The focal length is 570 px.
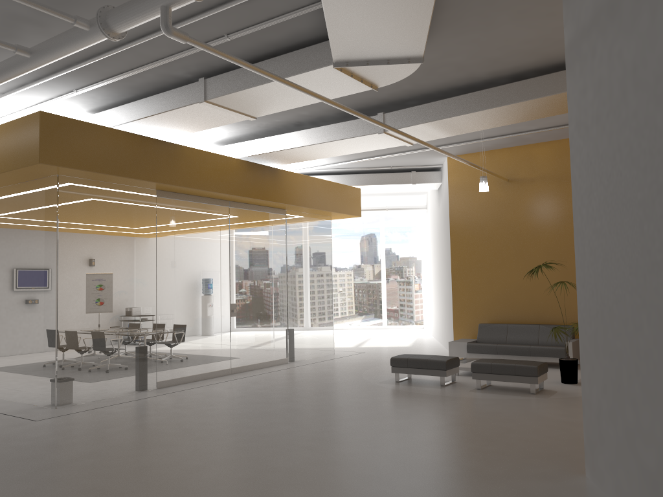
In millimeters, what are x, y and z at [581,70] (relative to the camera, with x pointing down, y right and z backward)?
(-1434, 2013, -4632)

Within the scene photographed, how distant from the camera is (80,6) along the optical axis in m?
5.81

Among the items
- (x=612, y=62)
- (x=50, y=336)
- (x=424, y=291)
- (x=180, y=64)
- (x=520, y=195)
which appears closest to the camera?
(x=612, y=62)

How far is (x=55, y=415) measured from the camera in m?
7.52

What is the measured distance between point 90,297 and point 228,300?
2880 mm

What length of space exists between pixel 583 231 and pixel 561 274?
7412 millimetres

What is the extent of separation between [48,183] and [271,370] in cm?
528

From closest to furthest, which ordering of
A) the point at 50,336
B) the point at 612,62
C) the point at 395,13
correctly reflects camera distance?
the point at 612,62, the point at 395,13, the point at 50,336

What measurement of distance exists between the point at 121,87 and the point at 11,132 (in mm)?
1602

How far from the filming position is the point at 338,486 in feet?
15.2

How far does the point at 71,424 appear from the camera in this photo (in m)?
7.02

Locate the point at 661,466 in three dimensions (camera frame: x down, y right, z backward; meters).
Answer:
(1.32, 2.00, -3.48)

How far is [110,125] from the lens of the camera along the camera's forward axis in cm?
879

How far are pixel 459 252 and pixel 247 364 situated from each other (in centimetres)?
526

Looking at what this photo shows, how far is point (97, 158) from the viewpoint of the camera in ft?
26.7

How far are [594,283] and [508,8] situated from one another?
323 centimetres

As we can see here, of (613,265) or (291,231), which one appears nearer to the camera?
(613,265)

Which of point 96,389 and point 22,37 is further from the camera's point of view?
point 96,389

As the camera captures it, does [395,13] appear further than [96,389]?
No

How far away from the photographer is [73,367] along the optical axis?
8.20m

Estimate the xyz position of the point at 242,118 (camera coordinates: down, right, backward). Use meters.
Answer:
(-1.91, -1.31, -8.46)

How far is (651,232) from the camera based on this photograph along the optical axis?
3.52 m

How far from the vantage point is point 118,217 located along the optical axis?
352 inches
